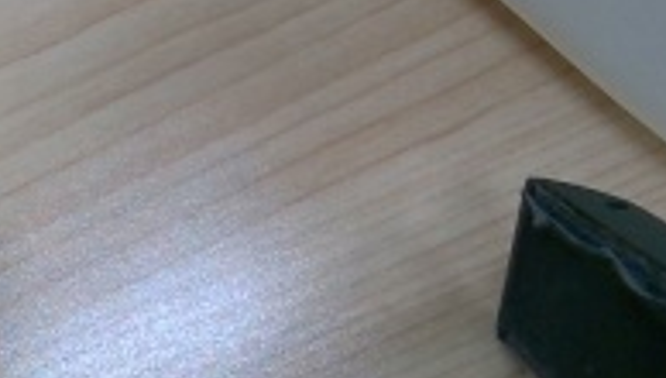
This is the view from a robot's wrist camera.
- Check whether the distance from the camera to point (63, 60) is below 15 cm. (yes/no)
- Yes
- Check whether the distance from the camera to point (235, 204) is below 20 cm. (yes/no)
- Yes
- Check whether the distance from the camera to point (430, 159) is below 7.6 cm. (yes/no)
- No
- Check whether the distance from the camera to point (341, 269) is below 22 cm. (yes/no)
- Yes
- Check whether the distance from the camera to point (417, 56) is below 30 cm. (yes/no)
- Yes
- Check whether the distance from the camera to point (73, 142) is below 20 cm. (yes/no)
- Yes
